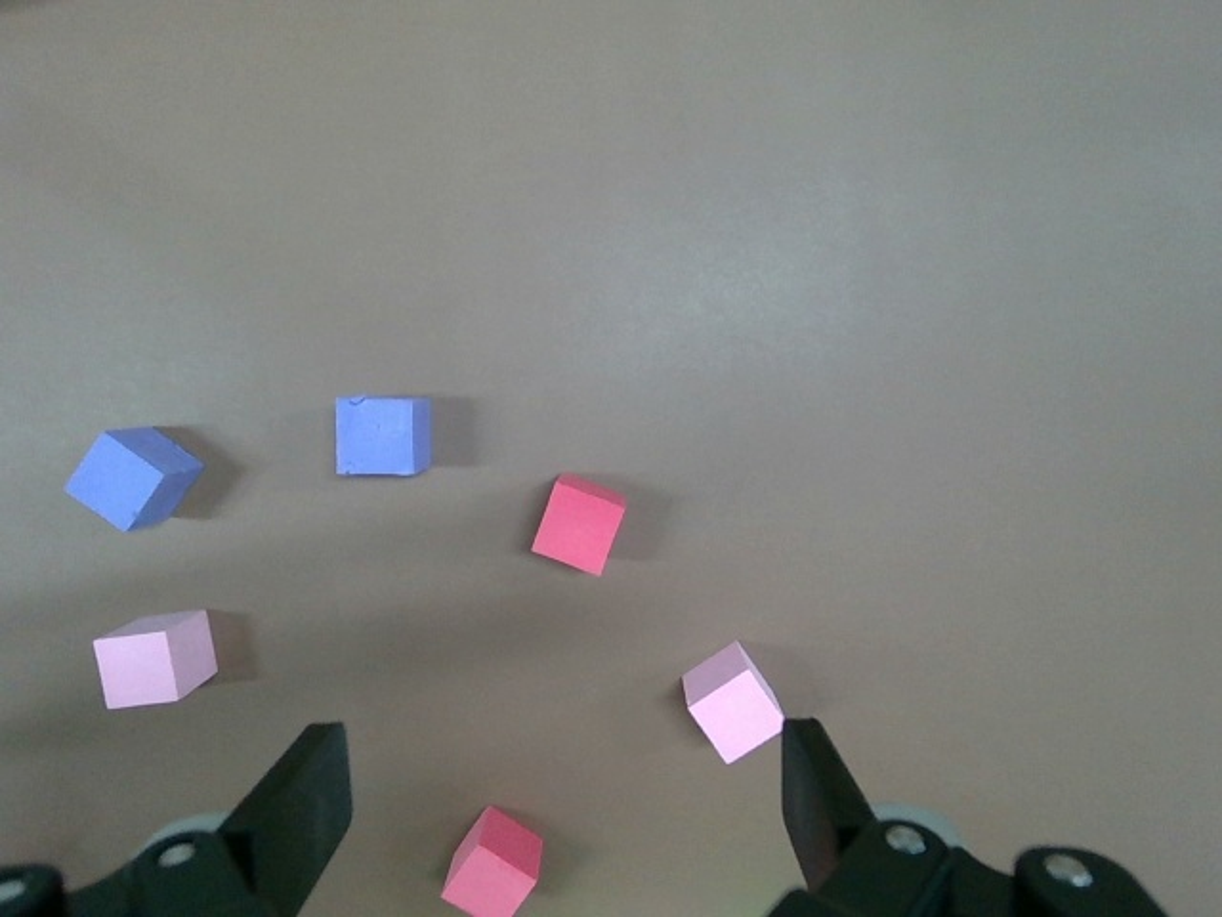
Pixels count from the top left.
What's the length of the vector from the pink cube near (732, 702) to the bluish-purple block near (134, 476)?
50.6 centimeters
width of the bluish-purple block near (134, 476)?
7.9 centimeters
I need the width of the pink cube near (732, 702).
6.3 centimeters
